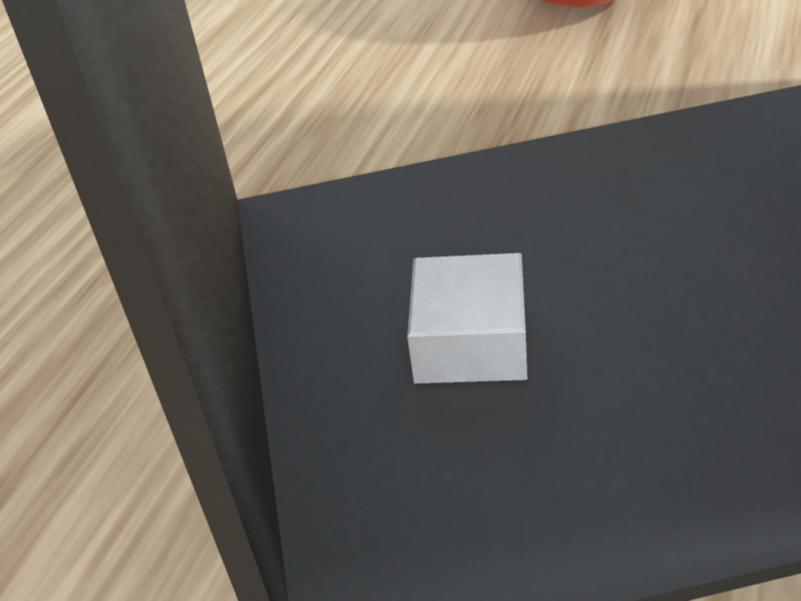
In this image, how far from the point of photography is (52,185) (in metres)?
0.351

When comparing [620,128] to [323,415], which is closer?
[323,415]

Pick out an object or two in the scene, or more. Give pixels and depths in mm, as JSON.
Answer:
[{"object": "block", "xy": [467, 318], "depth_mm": 242}]

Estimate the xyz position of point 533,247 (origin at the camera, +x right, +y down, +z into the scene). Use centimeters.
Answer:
(3.8, -1.5, 28.7)

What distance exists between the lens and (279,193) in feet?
1.057

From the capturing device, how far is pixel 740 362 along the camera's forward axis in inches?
9.66

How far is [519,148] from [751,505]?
0.496 feet

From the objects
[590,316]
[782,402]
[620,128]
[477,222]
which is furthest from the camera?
[620,128]

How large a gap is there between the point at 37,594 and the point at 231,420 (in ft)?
0.273

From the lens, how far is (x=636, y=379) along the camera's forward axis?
245 mm

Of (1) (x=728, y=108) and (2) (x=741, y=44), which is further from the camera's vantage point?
(2) (x=741, y=44)

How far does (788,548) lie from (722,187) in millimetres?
128

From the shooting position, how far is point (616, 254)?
281 mm

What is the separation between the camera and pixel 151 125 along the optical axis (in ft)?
0.504

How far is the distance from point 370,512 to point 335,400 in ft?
0.119

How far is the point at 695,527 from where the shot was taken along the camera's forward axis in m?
0.212

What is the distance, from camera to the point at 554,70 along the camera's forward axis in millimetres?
373

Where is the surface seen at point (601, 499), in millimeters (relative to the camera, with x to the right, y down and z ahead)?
(44, 44, 219)
